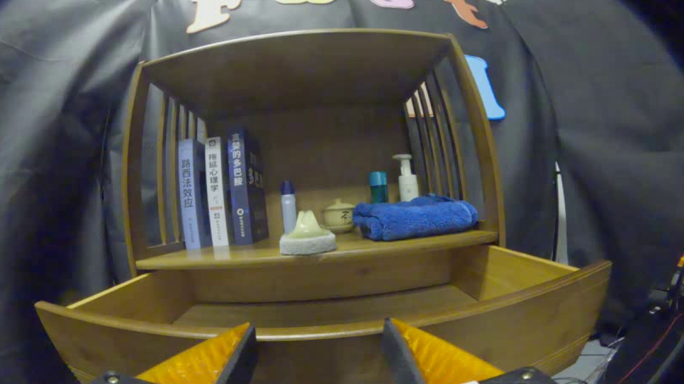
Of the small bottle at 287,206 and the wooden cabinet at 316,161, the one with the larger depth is the wooden cabinet.
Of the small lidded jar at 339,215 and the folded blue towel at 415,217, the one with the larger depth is the small lidded jar.
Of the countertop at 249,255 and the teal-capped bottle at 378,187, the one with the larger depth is the teal-capped bottle.
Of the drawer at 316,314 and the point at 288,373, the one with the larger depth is the drawer at 316,314.
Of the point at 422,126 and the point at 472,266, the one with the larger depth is the point at 422,126.
